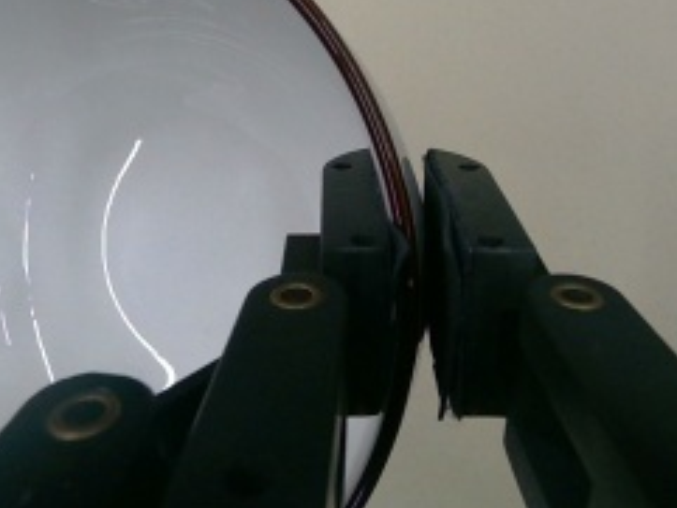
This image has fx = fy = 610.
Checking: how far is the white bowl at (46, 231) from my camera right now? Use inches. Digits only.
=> 7.0
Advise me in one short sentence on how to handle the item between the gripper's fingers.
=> Grip it firmly but gently by the rim and keep it steady so that it doesn't slip or chip.
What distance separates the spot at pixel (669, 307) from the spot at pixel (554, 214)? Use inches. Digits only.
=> 2.4
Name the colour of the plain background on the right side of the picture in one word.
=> Beige
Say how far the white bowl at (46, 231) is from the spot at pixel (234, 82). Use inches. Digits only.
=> 3.0
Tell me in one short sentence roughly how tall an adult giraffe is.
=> An adult giraffe is roughly 4.5 to 5.5 metres tall.
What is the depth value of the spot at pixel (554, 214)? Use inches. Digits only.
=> 10.4
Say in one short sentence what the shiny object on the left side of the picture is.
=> It is a glossy, pale round dish, like a bowl or plate, with a dark brown rim.
